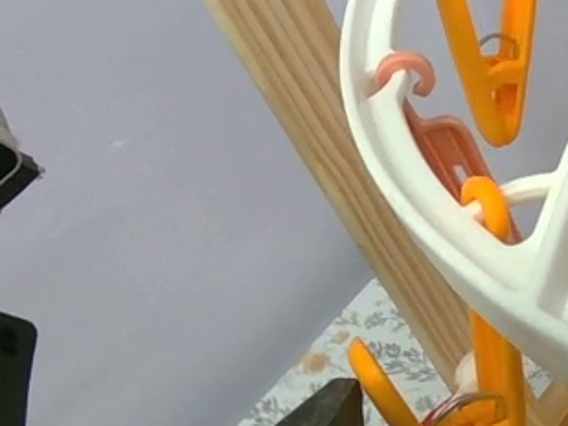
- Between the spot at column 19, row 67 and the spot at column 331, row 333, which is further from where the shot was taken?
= spot at column 331, row 333
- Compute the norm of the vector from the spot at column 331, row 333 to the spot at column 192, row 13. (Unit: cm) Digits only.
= 34.3
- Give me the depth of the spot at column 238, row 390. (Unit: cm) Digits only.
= 87.4
